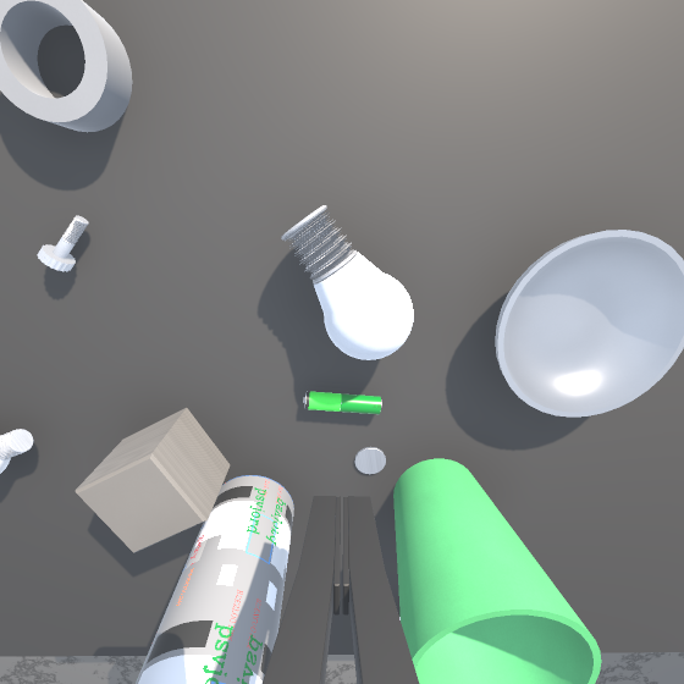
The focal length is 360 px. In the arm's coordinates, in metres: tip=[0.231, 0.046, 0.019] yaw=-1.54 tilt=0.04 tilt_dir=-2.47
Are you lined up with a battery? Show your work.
Battery: at (342, 402)
Going straight down, the gripper lands at: (338, 402)
Offset right in the image: about 0.003 m
Offset up in the image: about 0.000 m
Image right, in the arm's axes = (cos(yaw), sin(yaw)) = (cos(-1.54), sin(-1.54)) = (0.031, -1.000)
Image up, in the arm's axes = (-sin(yaw), cos(yaw)) = (1.000, 0.031)
Move = offset right * image right + offset up * image up = 0.003 * (0.031, -1.000) + 0.000 * (1.000, 0.031) = (0.000, -0.003) m
Goal = tip + move = (0.231, 0.046) + (0.000, -0.003) = (0.231, 0.043) m
Length of the move = sqrt(0.000^2 + (-0.003)^2) = 0.003 m
Lined up (within 0.02 m)? 0.003 < 0.02, so yes
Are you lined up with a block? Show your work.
Block: at (156, 481)
Going straight down, the gripper lands at: (338, 402)
Offset right in the image: about -0.090 m
Offset up in the image: about -0.023 m
Image right, in the arm's axes = (cos(yaw), sin(yaw)) = (cos(-1.54), sin(-1.54)) = (0.031, -1.000)
Image up, in the arm's axes = (-sin(yaw), cos(yaw)) = (1.000, 0.031)
Move = offset right * image right + offset up * image up = -0.090 * (0.031, -1.000) + (-0.023) * (1.000, 0.031) = (-0.026, 0.089) m
Goal = tip + move = (0.231, 0.046) + (-0.026, 0.089) = (0.205, 0.135) m
Length of the move = sqrt((-0.026)^2 + 0.089^2) = 0.093 m
Lined up (within 0.02 m)? 0.093 >= 0.02, so no
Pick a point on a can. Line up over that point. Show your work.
Can: at (227, 591)
Going straight down, the gripper lands at: (338, 402)
Offset right in the image: about -0.050 m
Offset up in the image: about -0.055 m
Image right, in the arm's axes = (cos(yaw), sin(yaw)) = (cos(-1.54), sin(-1.54)) = (0.031, -1.000)
Image up, in the arm's axes = (-sin(yaw), cos(yaw)) = (1.000, 0.031)
Move = offset right * image right + offset up * image up = -0.050 * (0.031, -1.000) + (-0.055) * (1.000, 0.031) = (-0.057, 0.048) m
Goal = tip + move = (0.231, 0.046) + (-0.057, 0.048) = (0.174, 0.094) m
Length of the move = sqrt((-0.057)^2 + 0.048^2) = 0.075 m
Lined up already (within 0.02 m)? 0.075 >= 0.02, so no
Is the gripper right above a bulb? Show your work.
Bulb: at (352, 291)
Going straight down, the gripper lands at: (338, 402)
Offset right in the image: about 0.006 m
Offset up in the image: about 0.070 m
Image right, in the arm's axes = (cos(yaw), sin(yaw)) = (cos(-1.54), sin(-1.54)) = (0.031, -1.000)
Image up, in the arm's axes = (-sin(yaw), cos(yaw)) = (1.000, 0.031)
Move = offset right * image right + offset up * image up = 0.006 * (0.031, -1.000) + 0.070 * (1.000, 0.031) = (0.070, -0.004) m
Goal = tip + move = (0.231, 0.046) + (0.070, -0.004) = (0.301, 0.042) m
Length of the move = sqrt(0.070^2 + (-0.004)^2) = 0.070 m
Lined up (within 0.02 m)? 0.070 >= 0.02, so no
